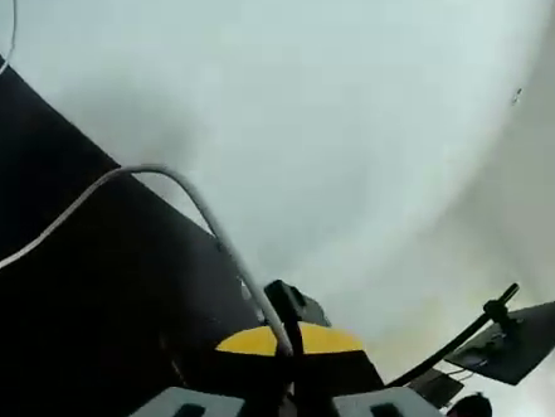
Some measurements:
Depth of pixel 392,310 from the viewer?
78.7 inches
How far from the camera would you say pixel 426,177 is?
41.0 inches
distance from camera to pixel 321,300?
86.8 inches
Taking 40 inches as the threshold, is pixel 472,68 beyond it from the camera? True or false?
false
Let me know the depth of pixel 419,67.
18.6 inches
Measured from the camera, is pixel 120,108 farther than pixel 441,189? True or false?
false
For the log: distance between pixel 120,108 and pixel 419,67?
22.9 inches
